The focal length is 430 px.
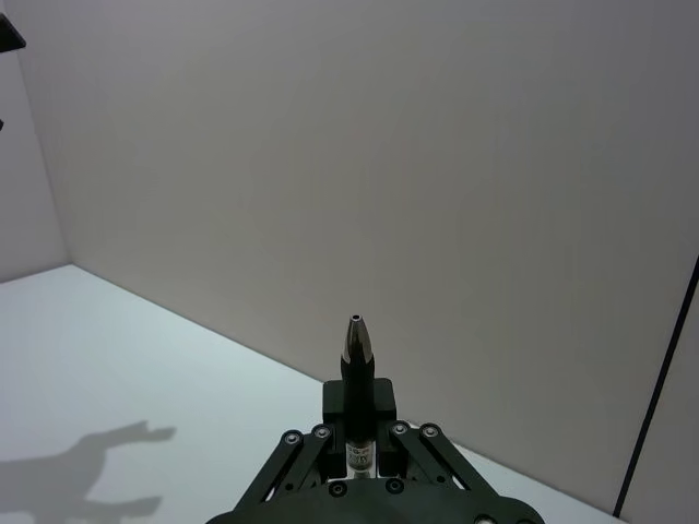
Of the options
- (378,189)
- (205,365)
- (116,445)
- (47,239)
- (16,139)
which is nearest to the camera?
(378,189)

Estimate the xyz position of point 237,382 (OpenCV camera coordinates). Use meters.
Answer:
(-0.134, 0.148, 0.530)

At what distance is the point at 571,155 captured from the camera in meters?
0.290

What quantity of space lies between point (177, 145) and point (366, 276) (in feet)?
1.007

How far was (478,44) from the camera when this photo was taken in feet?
0.984

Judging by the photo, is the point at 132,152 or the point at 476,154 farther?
the point at 132,152

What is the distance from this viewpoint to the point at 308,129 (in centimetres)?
41.5

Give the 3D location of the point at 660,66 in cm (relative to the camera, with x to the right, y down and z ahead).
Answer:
(18.5, -11.6, 25.2)

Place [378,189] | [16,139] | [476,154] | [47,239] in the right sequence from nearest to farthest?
[476,154], [378,189], [16,139], [47,239]

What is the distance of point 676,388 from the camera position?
11.72 inches

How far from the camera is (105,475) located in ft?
1.361

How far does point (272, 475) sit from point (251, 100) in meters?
0.409

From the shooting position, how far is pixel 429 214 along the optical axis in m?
0.366

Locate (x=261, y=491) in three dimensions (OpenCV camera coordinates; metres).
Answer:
(-0.022, 0.058, 0.109)

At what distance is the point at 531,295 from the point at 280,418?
0.298 metres

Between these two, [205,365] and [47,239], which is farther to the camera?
[47,239]

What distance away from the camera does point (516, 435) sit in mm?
389

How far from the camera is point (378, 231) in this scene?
0.406 m

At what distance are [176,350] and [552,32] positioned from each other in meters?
0.553

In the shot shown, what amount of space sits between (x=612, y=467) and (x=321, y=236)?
0.327m

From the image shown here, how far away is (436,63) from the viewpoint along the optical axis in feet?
1.047

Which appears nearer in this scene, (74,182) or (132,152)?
(132,152)

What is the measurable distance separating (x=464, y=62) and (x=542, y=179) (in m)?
0.101
